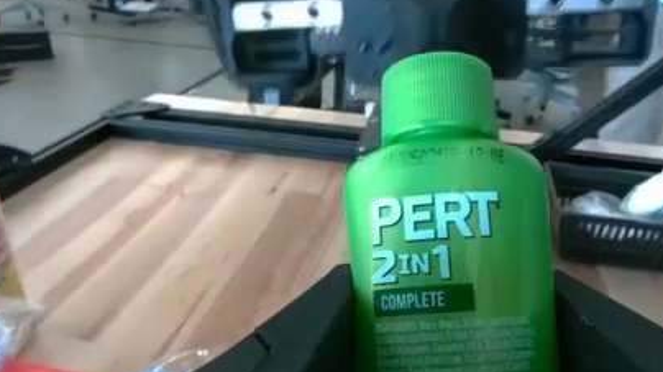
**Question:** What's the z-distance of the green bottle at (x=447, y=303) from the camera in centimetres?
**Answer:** 8.5 cm.

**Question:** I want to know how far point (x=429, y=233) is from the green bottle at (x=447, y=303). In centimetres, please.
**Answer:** 1.2 cm.

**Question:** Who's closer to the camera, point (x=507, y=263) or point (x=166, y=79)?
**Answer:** Point (x=507, y=263).

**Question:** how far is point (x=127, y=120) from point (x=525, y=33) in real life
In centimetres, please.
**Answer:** 57.7 cm.

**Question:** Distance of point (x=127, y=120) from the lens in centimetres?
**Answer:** 68.7 cm.

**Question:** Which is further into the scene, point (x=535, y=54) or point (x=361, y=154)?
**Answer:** Point (x=361, y=154).

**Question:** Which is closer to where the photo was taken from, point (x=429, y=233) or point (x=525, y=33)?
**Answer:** Point (x=429, y=233).

